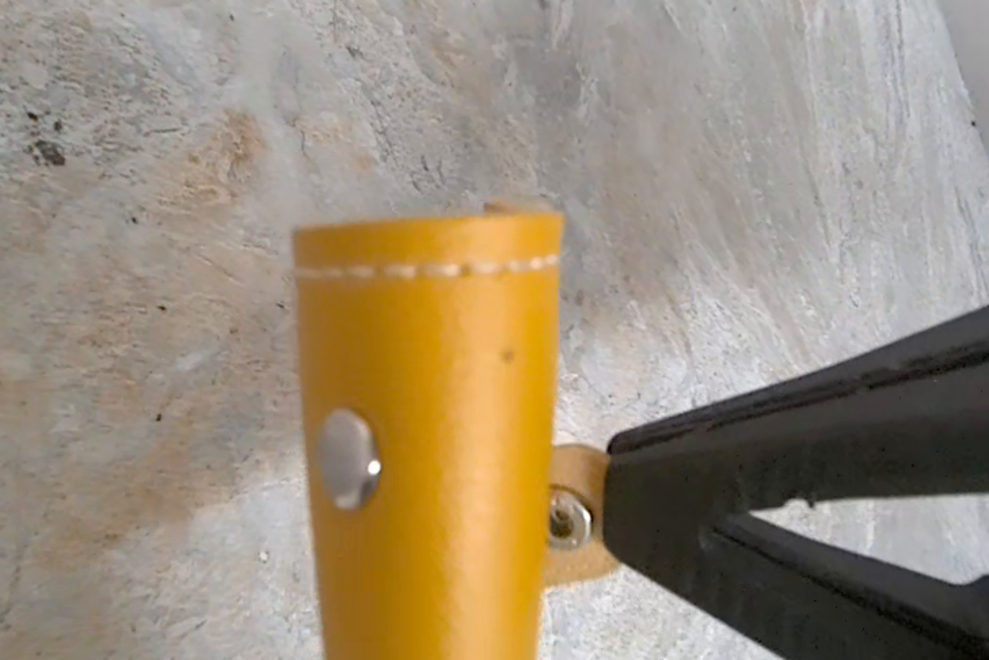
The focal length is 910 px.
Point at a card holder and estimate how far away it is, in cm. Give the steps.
Position in the image: (426, 535)
Edge pixels: (323, 647), (536, 654)
Span in pixels = sqrt((536 - 323)^2 + (654 - 647)^2) = 213 px
True span: about 1.6 cm
Depth = focal length * true span / span in pixels = 910 * 1.6 / 213 = 6.8 cm
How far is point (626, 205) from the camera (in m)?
0.31
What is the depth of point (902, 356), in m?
0.12
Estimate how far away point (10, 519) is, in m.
0.16
